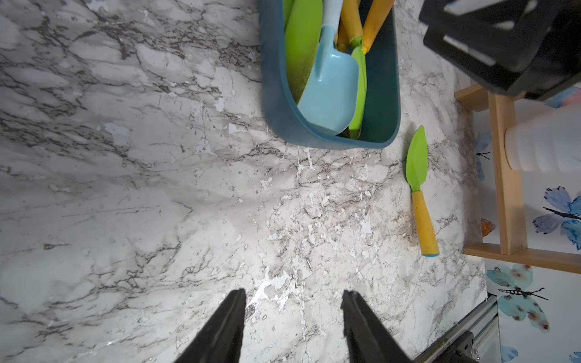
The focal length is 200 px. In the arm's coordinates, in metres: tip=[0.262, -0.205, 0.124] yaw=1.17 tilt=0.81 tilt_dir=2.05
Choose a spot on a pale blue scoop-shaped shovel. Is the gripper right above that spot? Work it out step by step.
Pale blue scoop-shaped shovel: at (327, 101)
Spot straight below the gripper: (224, 256)
Error right in the picture ≈ 0.078 m
Error up in the picture ≈ 0.141 m
Picture right, in the arm's axes = (cos(yaw), sin(yaw)) = (cos(1.17), sin(1.17)) = (0.390, 0.921)
Picture up, in the arm's axes = (-sin(yaw), cos(yaw)) = (-0.921, 0.390)
Move = error right × picture right + error up × picture up = 0.078 × (0.390, 0.921) + 0.141 × (-0.921, 0.390) = (-0.099, 0.127) m
New position = tip + move = (0.262, -0.205) + (-0.099, 0.127) = (0.163, -0.078) m
Length of the move = √((-0.099)² + 0.127²) = 0.161 m
Lined up (within 0.02 m)? 0.161 ≥ 0.02, so no
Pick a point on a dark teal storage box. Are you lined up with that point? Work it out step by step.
Dark teal storage box: at (285, 119)
Spot straight below the gripper: (224, 256)
Error right in the picture ≈ 0.033 m
Error up in the picture ≈ 0.115 m
Picture right, in the arm's axes = (cos(yaw), sin(yaw)) = (cos(1.17), sin(1.17)) = (0.390, 0.921)
Picture up, in the arm's axes = (-sin(yaw), cos(yaw)) = (-0.921, 0.390)
Move = error right × picture right + error up × picture up = 0.033 × (0.390, 0.921) + 0.115 × (-0.921, 0.390) = (-0.093, 0.075) m
New position = tip + move = (0.262, -0.205) + (-0.093, 0.075) = (0.169, -0.130) m
Length of the move = √((-0.093)² + 0.075²) = 0.119 m
Lined up (within 0.02 m)? 0.119 ≥ 0.02, so no
